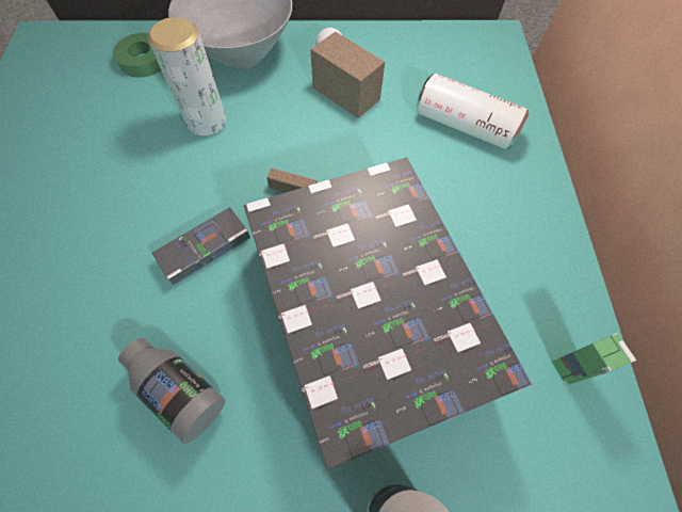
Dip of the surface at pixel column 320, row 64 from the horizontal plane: 90°
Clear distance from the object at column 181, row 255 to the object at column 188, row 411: 67 mm
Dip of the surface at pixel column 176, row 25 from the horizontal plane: 0°
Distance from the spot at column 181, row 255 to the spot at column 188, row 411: 171 mm
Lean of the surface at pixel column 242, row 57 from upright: 33°
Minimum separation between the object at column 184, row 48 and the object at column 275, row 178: 105 mm
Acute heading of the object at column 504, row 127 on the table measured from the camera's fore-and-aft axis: 62°
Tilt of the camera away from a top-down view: 26°
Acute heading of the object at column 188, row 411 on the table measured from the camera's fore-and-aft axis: 53°
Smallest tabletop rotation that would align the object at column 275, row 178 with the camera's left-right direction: 18°
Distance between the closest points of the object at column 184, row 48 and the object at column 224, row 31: 28 mm
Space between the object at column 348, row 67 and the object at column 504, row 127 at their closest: 54 mm
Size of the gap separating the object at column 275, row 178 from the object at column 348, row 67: 129 mm
